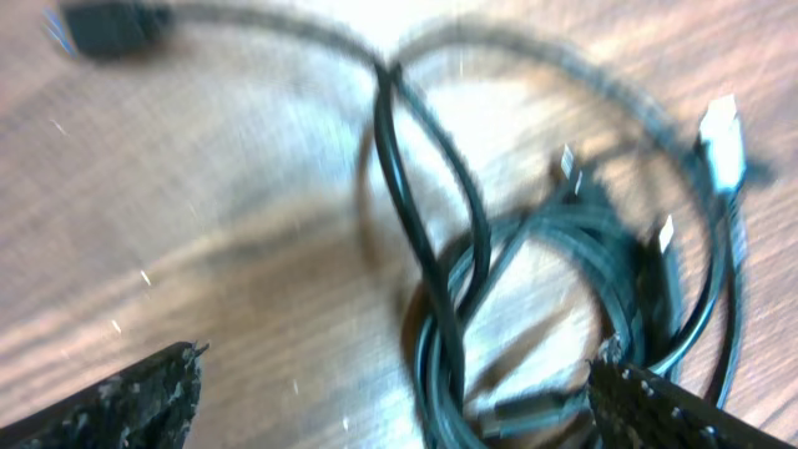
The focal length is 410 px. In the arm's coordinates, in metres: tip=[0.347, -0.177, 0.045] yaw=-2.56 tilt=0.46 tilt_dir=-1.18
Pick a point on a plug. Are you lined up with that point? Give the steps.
Plug: at (104, 30)
Going straight down, the gripper lands at: (384, 316)
Gap right in the picture ≈ -0.093 m
Gap up in the picture ≈ 0.097 m
Picture right, in the arm's axes = (cos(yaw), sin(yaw)) = (cos(-2.56), sin(-2.56)) = (-0.836, -0.549)
Picture up, in the arm's axes = (-sin(yaw), cos(yaw)) = (0.549, -0.836)
Move = gap right × picture right + gap up × picture up = -0.093 × (-0.836, -0.549) + 0.097 × (0.549, -0.836) = (0.131, -0.030) m
Goal = tip + move = (0.347, -0.177) + (0.131, -0.030) = (0.478, -0.207) m
Distance to move = √(0.131² + (-0.030)²) = 0.134 m
Lined up (within 0.02 m)? 0.134 ≥ 0.02, so no
